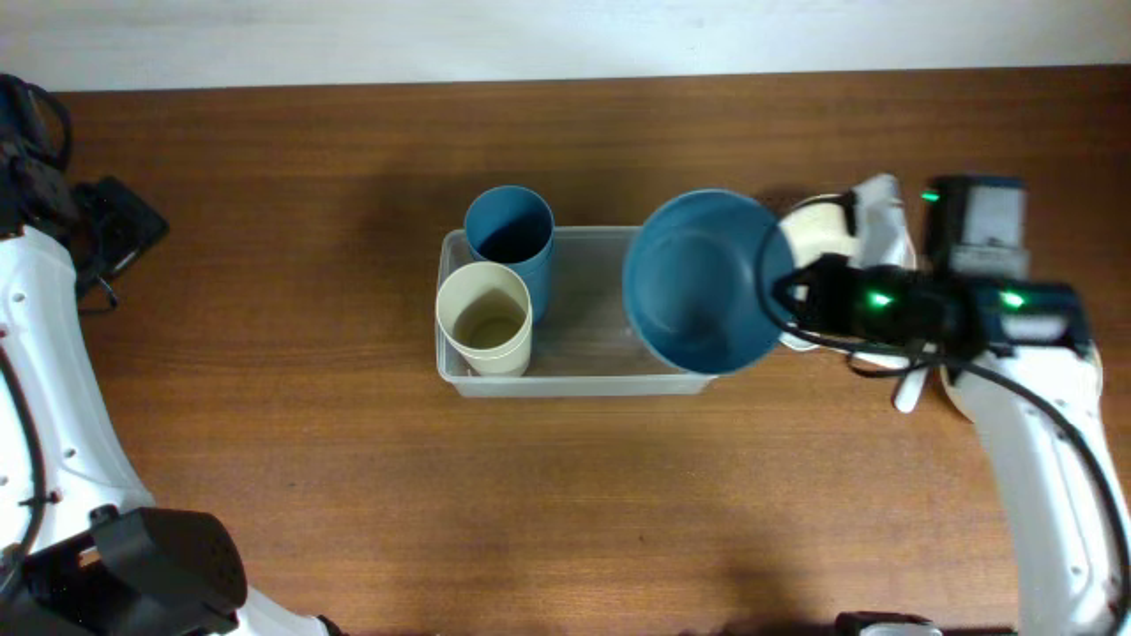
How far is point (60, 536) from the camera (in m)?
0.407
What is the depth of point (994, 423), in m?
0.494
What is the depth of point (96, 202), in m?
0.640
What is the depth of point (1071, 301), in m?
0.510
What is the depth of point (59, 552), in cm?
42.0
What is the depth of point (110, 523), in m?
0.408
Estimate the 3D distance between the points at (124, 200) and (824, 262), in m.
0.577
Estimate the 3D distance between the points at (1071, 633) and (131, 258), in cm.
68.7
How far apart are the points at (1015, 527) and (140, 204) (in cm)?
68.3
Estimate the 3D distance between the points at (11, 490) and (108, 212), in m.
0.297
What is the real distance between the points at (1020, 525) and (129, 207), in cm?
68.8
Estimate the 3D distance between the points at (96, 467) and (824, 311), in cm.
51.5
